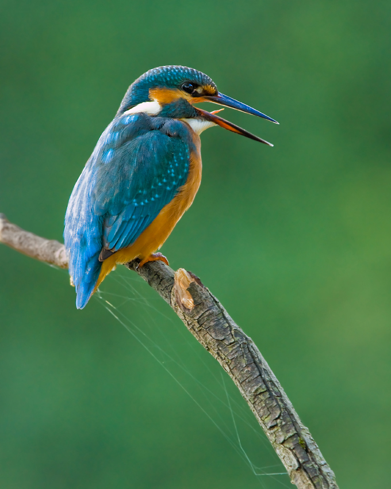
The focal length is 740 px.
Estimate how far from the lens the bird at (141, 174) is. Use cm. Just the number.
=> 35.6
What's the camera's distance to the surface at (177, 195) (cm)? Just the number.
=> 37.2
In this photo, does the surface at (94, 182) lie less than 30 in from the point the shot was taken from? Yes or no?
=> Yes
